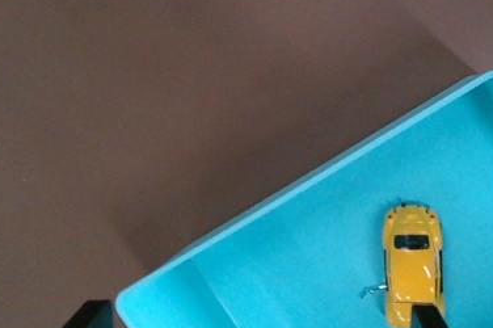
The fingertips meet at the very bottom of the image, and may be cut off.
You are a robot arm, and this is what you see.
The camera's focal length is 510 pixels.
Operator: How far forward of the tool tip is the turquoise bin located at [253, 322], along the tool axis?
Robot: 11.3 inches
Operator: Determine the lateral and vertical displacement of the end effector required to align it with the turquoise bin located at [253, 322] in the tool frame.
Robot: left by 1.1 inches, down by 5.9 inches
